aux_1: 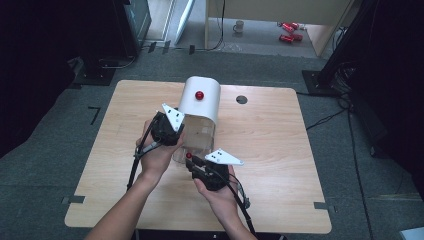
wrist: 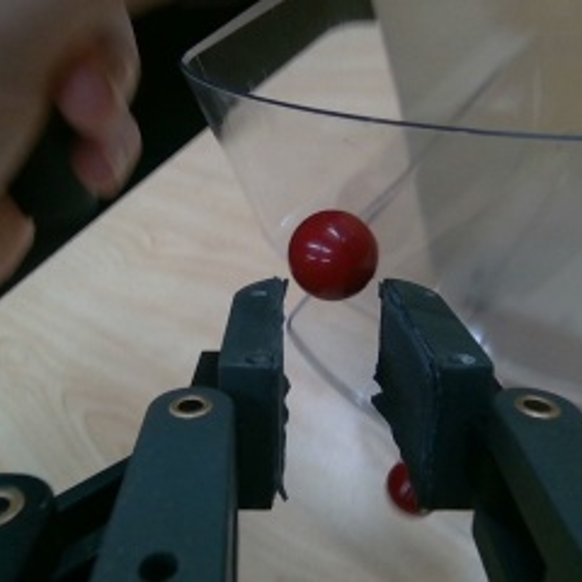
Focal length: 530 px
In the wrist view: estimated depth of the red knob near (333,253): 9.4 cm
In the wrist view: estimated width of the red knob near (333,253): 1.6 cm
